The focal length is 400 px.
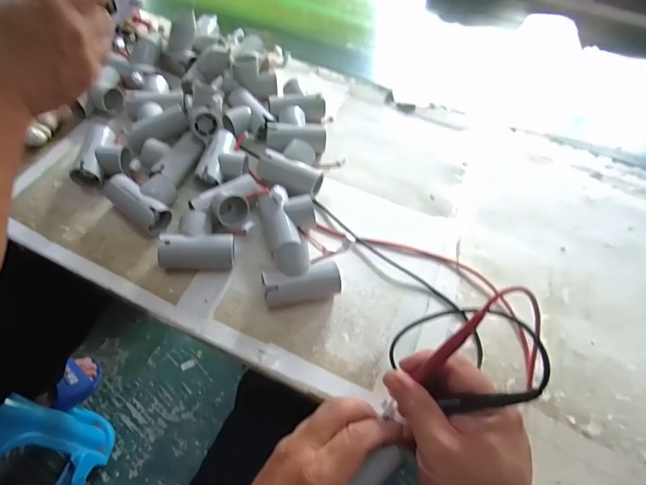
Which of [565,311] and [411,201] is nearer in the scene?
[565,311]

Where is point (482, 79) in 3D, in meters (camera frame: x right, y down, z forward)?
(0.261, -0.272, 0.701)

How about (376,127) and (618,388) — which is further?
(376,127)

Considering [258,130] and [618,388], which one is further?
[258,130]

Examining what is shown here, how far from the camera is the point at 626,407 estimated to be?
385 mm

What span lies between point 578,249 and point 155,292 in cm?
45.8

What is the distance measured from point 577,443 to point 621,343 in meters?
0.116

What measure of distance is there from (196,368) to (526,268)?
0.892m

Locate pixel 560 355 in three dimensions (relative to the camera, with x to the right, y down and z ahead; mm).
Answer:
(222, 107, 405)

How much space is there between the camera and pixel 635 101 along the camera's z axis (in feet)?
2.240

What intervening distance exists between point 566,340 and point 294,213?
29.3 cm

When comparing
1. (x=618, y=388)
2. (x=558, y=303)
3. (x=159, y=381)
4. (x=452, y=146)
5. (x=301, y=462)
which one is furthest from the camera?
(x=159, y=381)

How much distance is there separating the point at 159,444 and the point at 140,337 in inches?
11.66

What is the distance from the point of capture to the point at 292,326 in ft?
1.273

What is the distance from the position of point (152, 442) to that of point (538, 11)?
1272 mm

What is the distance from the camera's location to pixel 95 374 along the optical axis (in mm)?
925

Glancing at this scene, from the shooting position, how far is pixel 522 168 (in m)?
0.543

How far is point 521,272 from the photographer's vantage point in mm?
448

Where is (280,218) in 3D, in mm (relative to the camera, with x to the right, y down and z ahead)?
(-46, -26, 421)

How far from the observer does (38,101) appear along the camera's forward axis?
12.18 inches

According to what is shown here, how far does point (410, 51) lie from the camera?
71.6 centimetres

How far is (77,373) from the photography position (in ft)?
2.855

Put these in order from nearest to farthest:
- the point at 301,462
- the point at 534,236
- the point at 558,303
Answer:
the point at 301,462 → the point at 558,303 → the point at 534,236
